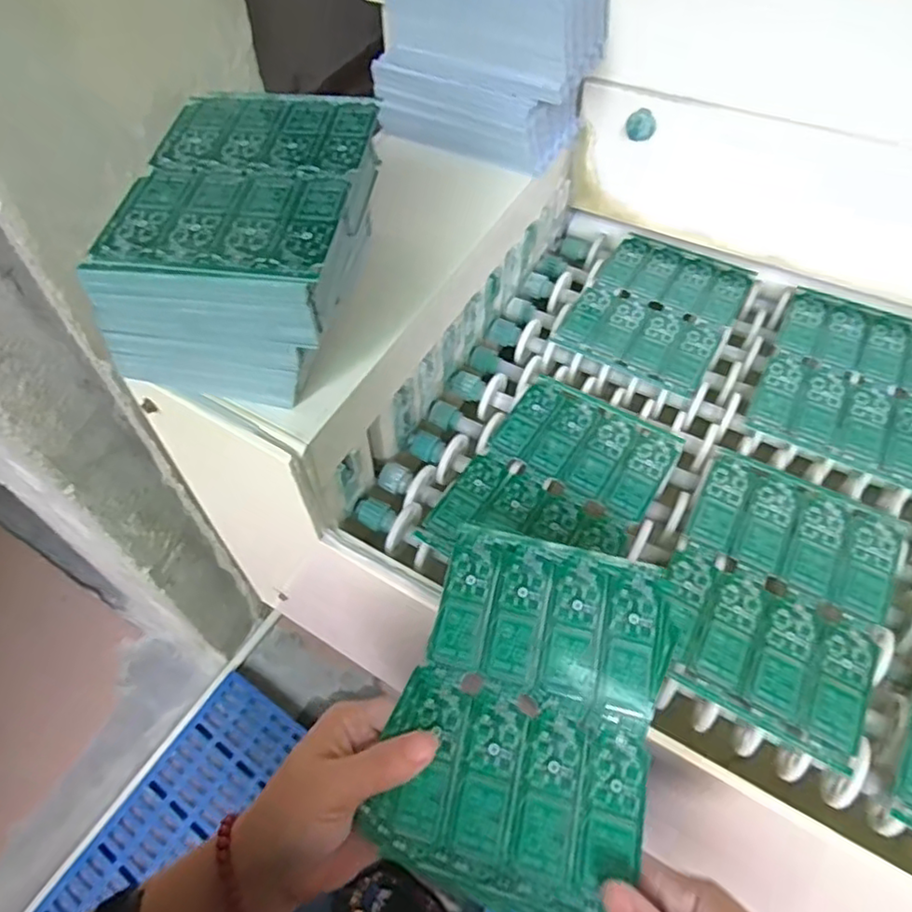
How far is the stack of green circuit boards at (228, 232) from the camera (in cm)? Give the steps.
Edges: (230, 94), (230, 399)
Physical size ≈ 19.2 cm
Size in the image = 399 − 94 = 305 px
Focal length ≈ 640 px
Depth = focal length × physical size ÷ size in the image = 640 × 19.2 ÷ 305 = 40.3 cm
